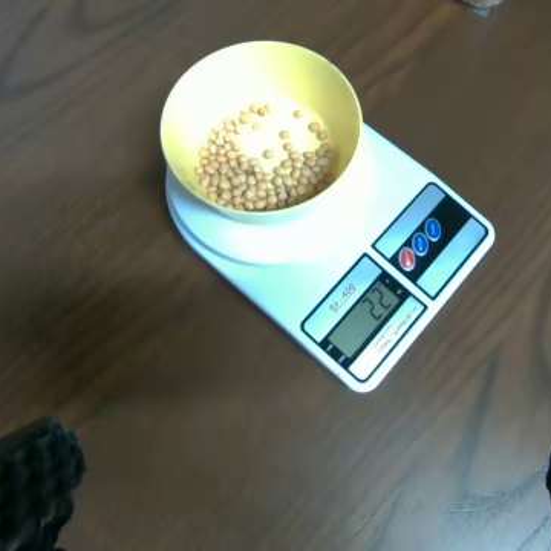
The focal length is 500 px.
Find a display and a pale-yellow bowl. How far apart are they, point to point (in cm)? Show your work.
Display: pixel (368, 314), depth ≈ 32.4 cm
Pale-yellow bowl: pixel (259, 71), depth ≈ 32.5 cm
Offset in the image plane ≈ 17.4 cm
Depth offset = 32.5 − 32.4 = 0.1 cm
Distance = √(offset in the image plane² + depth offset²) = √(17.4² + 0.1²) = 17.4 cm
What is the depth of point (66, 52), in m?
0.41
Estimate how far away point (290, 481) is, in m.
0.31
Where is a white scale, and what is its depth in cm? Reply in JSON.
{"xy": [351, 273], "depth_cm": 32.9}
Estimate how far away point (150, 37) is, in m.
0.42
